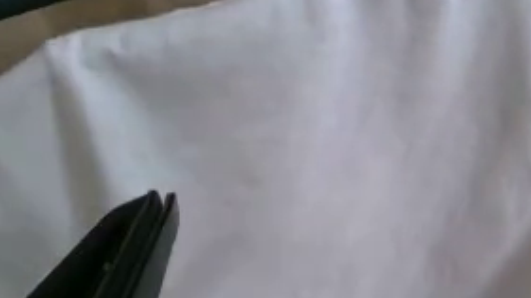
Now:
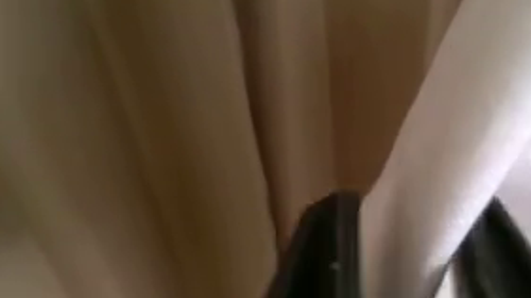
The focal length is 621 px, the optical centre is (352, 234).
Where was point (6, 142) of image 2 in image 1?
out of view
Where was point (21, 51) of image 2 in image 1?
out of view
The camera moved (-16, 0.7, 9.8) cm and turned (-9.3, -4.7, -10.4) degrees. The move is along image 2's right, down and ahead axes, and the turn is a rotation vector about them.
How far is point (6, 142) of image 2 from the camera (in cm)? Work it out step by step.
Same point in image 1: out of view, so can't triangulate
Estimated depth ≈ 57.1 cm
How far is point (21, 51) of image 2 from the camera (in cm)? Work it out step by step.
Same point in image 1: out of view, so can't triangulate
Estimated depth ≈ 52.1 cm
